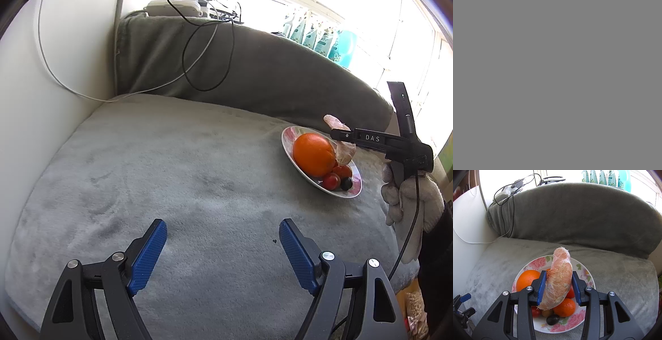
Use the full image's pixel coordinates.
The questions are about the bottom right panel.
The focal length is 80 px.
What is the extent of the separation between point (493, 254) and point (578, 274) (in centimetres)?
36.9

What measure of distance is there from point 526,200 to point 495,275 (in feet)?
0.905

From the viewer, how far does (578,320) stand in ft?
0.325

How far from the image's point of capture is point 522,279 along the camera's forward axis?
0.128 m

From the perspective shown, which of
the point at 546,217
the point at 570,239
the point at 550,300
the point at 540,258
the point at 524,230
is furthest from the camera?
the point at 524,230

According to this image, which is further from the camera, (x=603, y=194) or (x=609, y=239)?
(x=609, y=239)

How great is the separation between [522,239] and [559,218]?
7.46 inches

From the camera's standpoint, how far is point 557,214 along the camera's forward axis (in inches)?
8.59

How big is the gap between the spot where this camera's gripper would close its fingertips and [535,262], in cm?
8.9

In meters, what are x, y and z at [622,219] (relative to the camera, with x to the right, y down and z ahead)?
(0.178, -0.090, 0.152)

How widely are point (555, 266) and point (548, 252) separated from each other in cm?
13.6

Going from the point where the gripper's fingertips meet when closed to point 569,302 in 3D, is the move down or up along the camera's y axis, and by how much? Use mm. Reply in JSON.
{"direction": "down", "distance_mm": 49}

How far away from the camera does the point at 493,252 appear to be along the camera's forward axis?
297mm

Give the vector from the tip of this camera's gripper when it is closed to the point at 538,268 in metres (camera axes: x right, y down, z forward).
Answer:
(-0.051, 0.003, 0.065)

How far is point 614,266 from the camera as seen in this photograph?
7.23 inches

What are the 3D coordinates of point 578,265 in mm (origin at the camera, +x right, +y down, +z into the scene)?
(46, 28, 176)

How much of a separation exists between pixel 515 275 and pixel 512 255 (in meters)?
0.089

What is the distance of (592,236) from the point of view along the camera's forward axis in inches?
9.20

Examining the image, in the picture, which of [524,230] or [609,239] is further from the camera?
[524,230]

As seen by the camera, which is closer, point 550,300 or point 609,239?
point 550,300

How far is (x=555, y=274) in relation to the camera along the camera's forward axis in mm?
103

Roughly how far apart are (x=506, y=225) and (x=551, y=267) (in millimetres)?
344

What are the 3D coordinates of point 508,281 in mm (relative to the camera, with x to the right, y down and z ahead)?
(-148, 85, 196)

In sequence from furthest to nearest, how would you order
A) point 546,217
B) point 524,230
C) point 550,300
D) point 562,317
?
1. point 524,230
2. point 546,217
3. point 562,317
4. point 550,300

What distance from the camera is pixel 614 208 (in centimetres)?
14.4

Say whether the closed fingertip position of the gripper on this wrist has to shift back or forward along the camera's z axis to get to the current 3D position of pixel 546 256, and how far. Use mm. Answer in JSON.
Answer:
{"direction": "forward", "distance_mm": 73}

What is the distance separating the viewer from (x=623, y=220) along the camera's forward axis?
5.97 inches
